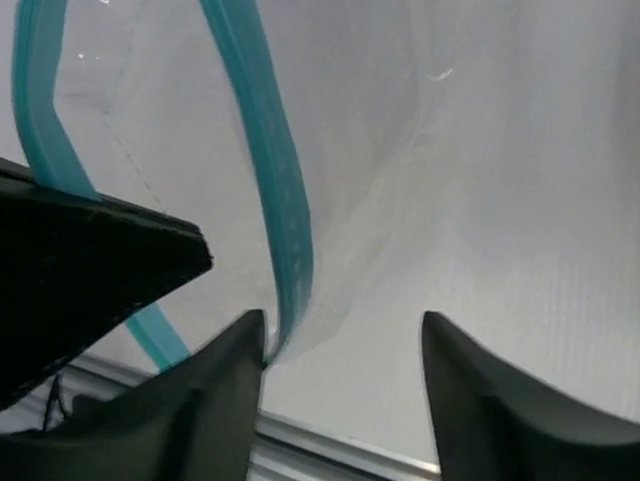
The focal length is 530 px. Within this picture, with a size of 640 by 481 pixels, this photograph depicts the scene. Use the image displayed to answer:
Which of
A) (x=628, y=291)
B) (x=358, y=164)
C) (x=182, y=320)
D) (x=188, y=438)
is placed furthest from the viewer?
(x=182, y=320)

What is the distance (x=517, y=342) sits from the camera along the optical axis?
31.4 cm

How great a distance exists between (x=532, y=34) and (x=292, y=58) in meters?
0.167

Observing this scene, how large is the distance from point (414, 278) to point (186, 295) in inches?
8.79

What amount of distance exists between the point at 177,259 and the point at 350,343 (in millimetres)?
241

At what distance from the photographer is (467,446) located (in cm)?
8.8

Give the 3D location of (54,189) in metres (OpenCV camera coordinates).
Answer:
(-0.069, -0.013, 0.141)

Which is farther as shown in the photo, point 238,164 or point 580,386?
point 238,164

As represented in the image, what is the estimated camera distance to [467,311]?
32.9 cm

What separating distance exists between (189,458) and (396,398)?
30.8 cm

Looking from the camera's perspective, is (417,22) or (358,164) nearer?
(417,22)

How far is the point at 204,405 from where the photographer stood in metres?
0.086

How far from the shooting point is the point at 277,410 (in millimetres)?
431

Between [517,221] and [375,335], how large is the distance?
0.128 metres

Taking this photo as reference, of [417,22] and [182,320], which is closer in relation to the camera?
[417,22]

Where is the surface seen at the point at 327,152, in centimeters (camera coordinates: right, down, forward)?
(0.6, -6.2, 37.4)

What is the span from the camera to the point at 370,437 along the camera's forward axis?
0.383 metres

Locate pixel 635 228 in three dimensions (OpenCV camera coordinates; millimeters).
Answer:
(169, -7, 271)

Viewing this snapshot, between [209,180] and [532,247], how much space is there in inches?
10.34

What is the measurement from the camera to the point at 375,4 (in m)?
0.340

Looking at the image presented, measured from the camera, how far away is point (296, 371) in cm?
41.5

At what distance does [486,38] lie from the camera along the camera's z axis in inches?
11.95

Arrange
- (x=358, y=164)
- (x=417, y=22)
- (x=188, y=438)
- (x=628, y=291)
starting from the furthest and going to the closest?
1. (x=358, y=164)
2. (x=417, y=22)
3. (x=628, y=291)
4. (x=188, y=438)
